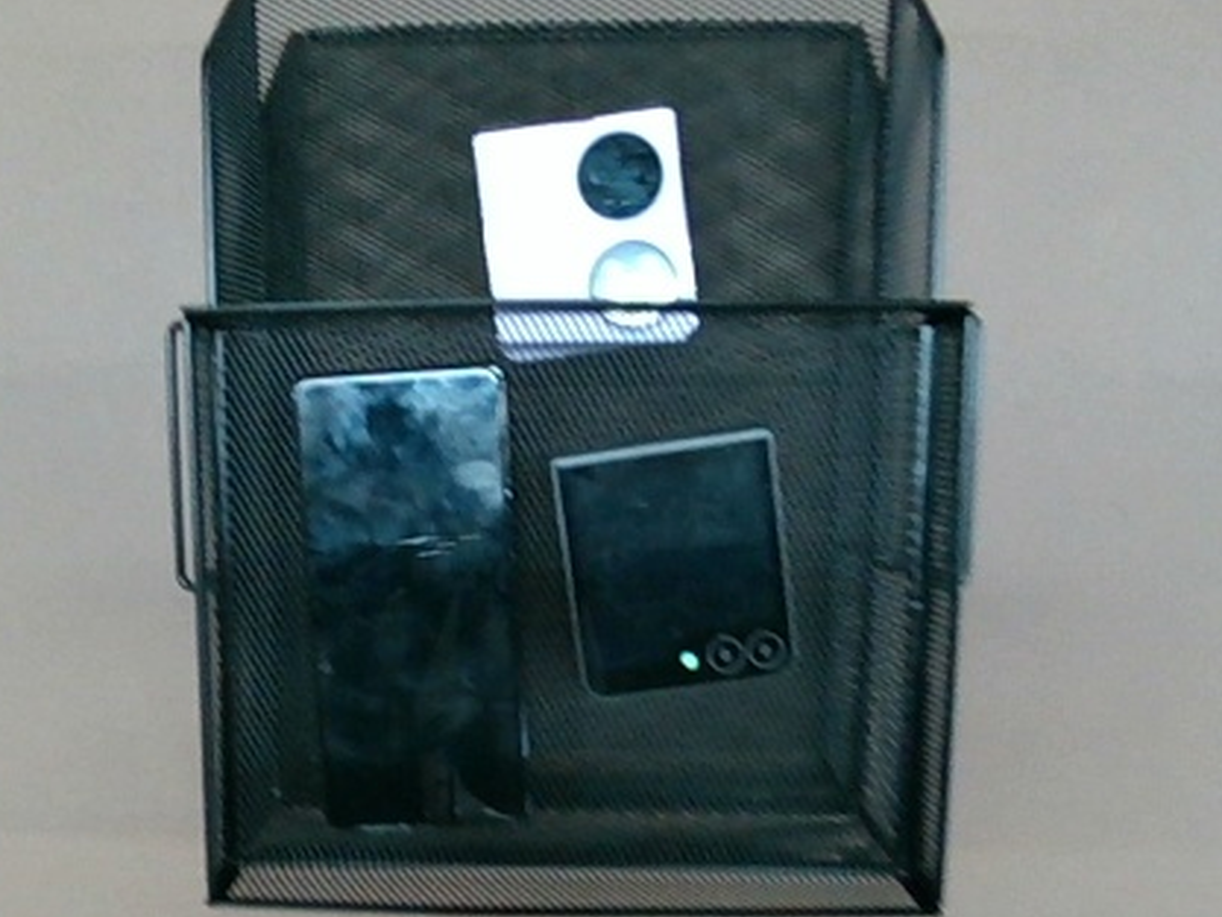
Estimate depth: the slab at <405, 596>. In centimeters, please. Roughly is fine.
about 41 centimeters
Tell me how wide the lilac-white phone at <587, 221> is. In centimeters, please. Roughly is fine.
about 8 centimeters
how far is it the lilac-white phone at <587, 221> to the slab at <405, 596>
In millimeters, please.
about 153 millimeters
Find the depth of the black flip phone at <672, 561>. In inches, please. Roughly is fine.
about 15 inches
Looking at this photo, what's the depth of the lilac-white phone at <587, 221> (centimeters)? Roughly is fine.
about 42 centimeters
